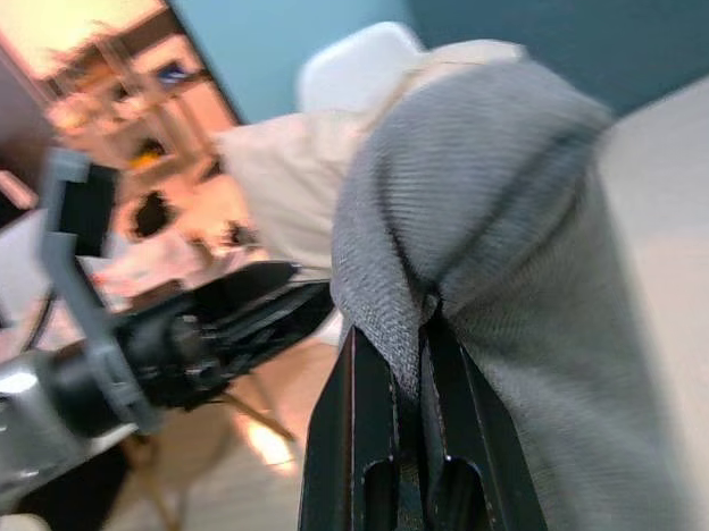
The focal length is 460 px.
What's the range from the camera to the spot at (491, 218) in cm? The camera is 8.0 centimeters from the spot at (491, 218).
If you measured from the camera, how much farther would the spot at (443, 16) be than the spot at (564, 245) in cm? My estimate is 71.0 centimeters.
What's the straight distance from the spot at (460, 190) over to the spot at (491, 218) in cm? Best guess: 0.7 centimeters.
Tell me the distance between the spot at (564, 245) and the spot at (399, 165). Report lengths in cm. Estimated: 3.9 centimeters.
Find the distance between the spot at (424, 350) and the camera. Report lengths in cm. 8.3 centimeters from the camera.
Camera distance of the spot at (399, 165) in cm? 8.3 centimeters or so.
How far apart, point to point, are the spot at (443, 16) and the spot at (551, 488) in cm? Roughly 86.5 centimeters in a straight line.
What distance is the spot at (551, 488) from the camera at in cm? Its depth is about 9.8 centimeters.
